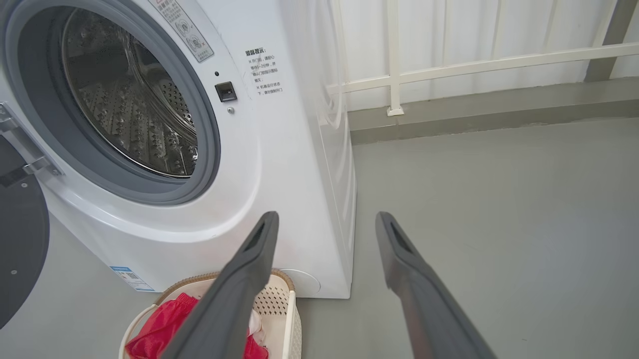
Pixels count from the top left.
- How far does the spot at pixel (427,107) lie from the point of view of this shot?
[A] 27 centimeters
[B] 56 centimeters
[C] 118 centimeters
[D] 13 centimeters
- [C] 118 centimeters
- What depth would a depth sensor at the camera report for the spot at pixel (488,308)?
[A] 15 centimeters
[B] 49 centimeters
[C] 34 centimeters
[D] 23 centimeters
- [B] 49 centimeters
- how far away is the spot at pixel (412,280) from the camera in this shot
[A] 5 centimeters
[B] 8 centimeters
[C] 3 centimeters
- [B] 8 centimeters
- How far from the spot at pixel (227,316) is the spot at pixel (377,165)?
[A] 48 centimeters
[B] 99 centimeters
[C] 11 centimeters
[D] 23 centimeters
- [B] 99 centimeters
